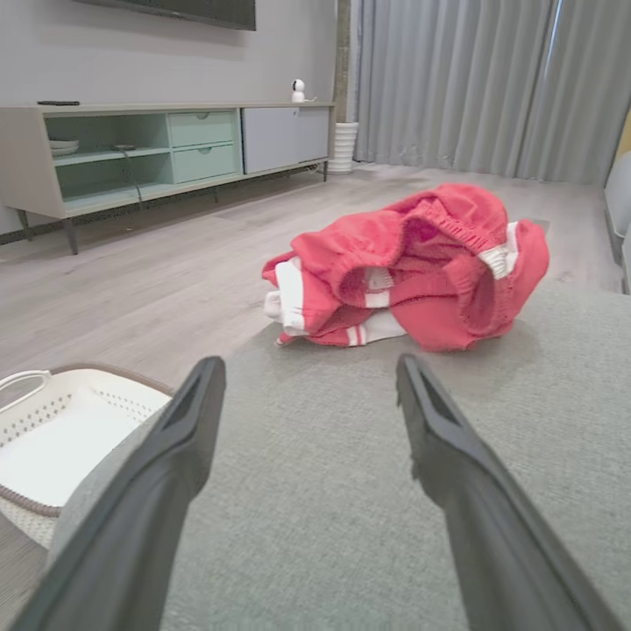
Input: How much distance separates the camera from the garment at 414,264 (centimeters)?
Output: about 32.6 centimeters
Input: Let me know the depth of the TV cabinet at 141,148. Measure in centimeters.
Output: about 178.2 centimeters
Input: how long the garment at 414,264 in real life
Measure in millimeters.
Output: about 214 millimeters
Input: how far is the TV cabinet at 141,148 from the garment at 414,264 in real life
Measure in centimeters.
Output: about 181.3 centimeters
